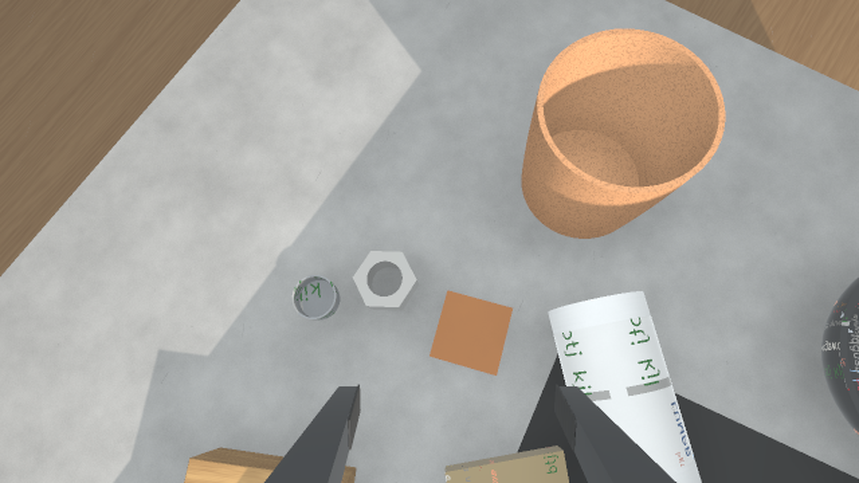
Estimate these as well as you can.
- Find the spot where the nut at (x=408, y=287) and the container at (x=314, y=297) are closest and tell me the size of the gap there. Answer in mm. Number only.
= 15
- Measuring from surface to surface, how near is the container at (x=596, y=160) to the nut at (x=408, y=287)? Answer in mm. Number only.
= 97
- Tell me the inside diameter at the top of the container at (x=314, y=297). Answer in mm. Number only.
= 29
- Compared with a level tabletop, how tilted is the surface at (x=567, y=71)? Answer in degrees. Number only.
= 89
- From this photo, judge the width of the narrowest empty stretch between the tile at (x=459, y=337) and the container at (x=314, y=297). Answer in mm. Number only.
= 72
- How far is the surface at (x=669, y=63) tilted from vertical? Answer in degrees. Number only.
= 1
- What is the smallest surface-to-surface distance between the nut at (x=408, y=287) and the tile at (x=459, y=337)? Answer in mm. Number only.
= 21
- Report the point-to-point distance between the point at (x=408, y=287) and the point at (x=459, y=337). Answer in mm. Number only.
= 50
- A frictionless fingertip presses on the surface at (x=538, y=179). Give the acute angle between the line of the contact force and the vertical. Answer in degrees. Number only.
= 88
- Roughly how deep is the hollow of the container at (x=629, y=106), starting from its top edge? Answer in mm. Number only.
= 104
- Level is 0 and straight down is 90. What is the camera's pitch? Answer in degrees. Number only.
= 75
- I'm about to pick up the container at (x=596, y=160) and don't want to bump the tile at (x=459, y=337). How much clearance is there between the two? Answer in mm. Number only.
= 65
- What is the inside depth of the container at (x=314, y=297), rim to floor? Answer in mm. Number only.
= 11
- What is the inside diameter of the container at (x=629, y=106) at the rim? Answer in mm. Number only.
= 91
